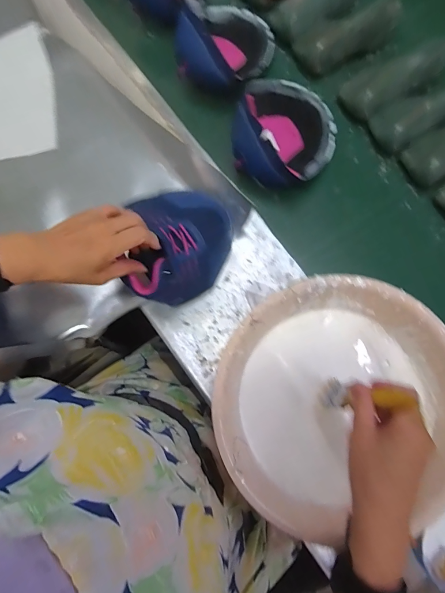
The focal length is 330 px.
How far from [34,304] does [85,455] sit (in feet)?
1.242

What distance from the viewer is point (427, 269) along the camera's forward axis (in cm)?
56.3

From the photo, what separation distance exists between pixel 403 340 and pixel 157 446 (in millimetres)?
356

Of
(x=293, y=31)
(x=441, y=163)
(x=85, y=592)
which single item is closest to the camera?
(x=85, y=592)

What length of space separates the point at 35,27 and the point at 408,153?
76.4 centimetres

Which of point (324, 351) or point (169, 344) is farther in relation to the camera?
point (169, 344)

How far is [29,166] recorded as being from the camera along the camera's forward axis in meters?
0.671

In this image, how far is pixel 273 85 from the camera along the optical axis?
0.615m

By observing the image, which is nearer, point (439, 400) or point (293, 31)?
point (439, 400)

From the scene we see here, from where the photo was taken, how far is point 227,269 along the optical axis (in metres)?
0.564

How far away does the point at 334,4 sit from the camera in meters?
0.698

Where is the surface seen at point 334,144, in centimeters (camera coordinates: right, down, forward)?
(22.0, -28.9, 64.5)

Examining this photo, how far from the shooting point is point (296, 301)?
0.432m

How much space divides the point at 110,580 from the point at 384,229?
2.049ft

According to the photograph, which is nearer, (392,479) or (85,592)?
(85,592)

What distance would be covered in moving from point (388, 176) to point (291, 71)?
316 mm

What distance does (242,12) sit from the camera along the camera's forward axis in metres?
0.727

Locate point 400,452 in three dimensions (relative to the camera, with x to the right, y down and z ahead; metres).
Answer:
(0.152, 0.133, 0.256)

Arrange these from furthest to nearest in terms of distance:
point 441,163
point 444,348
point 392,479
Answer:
1. point 441,163
2. point 444,348
3. point 392,479

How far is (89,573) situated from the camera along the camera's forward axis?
188mm

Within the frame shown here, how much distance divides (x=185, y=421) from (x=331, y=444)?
199 millimetres

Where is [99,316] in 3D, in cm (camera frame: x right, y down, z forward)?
(-18.9, 3.5, 53.3)

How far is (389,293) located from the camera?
406 millimetres
